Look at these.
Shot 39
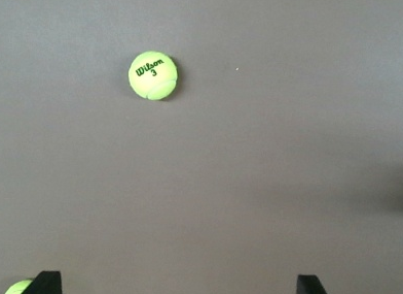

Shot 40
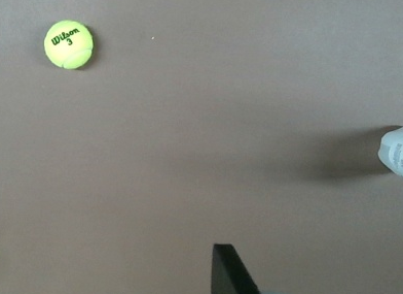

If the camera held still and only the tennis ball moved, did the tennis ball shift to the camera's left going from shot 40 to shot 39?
No.
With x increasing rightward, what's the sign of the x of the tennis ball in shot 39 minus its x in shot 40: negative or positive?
Positive.
